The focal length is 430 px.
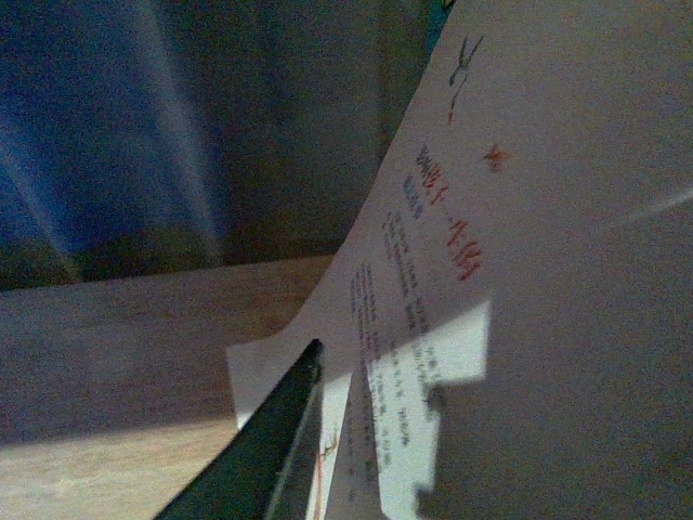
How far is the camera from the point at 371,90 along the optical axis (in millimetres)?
359

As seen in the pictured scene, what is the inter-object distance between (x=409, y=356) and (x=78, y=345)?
0.809 feet

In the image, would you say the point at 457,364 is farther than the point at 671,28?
Yes

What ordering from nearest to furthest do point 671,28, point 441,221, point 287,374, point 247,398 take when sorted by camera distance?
1. point 671,28
2. point 287,374
3. point 441,221
4. point 247,398

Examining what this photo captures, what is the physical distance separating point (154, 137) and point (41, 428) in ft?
0.75

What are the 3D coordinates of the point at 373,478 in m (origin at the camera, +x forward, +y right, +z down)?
(0.101, 0.006, 0.050)

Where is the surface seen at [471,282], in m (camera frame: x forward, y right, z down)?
(0.088, 0.025, 0.003)

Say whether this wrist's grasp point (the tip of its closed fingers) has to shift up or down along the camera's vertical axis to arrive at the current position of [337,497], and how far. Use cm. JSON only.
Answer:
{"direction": "down", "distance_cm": 4.0}

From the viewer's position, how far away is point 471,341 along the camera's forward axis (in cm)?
8.3

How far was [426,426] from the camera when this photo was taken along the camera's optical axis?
0.291 feet

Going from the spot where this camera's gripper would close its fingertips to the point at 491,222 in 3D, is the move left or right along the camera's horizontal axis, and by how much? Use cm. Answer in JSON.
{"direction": "right", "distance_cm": 2.0}

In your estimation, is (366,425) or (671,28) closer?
(671,28)

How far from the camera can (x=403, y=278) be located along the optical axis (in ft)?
0.38

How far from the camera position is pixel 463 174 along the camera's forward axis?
0.10m

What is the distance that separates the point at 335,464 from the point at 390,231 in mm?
69

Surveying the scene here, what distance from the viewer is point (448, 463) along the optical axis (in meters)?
0.08

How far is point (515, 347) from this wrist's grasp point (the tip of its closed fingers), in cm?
3.6

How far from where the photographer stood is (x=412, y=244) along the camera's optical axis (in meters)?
0.12

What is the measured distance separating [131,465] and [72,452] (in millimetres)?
33

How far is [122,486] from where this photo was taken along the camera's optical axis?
19.4 cm

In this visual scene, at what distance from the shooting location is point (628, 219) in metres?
0.06

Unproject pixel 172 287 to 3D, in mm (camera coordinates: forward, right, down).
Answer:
(306, -123, 15)

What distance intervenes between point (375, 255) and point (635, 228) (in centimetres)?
8.3

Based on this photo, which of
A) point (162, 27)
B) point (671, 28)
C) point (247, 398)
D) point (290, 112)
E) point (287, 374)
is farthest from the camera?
point (290, 112)

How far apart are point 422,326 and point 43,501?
20.0 cm

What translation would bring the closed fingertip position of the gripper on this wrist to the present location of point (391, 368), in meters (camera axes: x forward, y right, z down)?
(0.005, 0.002, 0.004)
